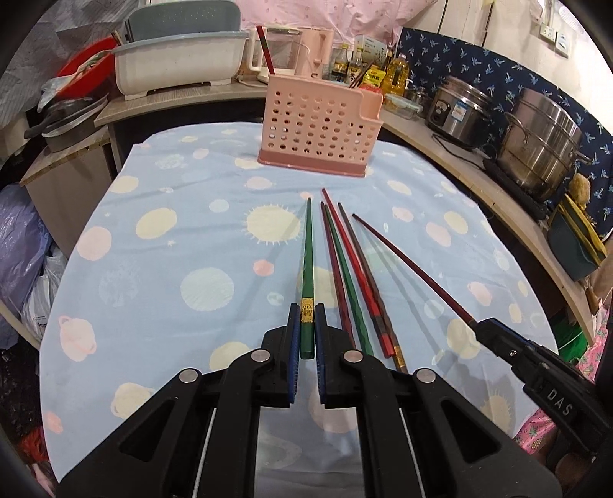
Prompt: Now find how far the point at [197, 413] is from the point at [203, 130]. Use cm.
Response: 51.4

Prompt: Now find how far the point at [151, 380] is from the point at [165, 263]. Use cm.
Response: 11.1

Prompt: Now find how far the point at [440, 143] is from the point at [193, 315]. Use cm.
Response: 78.1

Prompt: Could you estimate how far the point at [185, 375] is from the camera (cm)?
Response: 6.1

